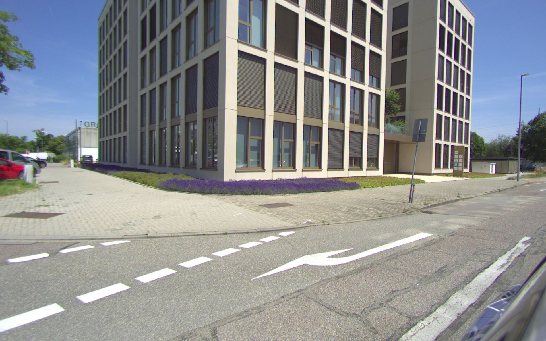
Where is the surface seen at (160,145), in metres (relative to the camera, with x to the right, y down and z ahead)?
(-9.22, -1.80, 23.85)

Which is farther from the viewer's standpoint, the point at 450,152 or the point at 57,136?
the point at 57,136

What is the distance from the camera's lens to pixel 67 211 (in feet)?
26.7

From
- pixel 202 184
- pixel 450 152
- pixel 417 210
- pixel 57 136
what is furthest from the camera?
pixel 57 136

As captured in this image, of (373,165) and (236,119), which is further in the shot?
(373,165)

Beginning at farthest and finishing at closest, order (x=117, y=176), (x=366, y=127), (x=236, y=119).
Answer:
(x=366, y=127)
(x=117, y=176)
(x=236, y=119)

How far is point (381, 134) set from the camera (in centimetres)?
2578

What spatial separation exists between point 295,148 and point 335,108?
533 cm

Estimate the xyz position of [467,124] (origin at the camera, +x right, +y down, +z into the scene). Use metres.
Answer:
(29.26, -6.16, 41.69)

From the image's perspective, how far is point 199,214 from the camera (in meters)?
8.25

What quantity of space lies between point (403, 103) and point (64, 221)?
38.3 metres

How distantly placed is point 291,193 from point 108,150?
3576cm

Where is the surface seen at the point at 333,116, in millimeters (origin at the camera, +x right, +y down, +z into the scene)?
(4978, -3825, 21929)

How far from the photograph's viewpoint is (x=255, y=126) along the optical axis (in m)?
17.3

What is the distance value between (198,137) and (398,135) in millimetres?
23371

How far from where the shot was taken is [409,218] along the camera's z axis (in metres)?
8.81

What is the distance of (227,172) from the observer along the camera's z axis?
15.5 metres

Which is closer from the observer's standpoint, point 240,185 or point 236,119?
point 240,185

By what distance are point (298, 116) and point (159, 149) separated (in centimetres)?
1238

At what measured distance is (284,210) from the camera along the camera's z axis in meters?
9.10

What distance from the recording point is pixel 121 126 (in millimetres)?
33547

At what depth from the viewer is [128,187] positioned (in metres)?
13.7

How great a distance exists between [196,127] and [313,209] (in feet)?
36.1
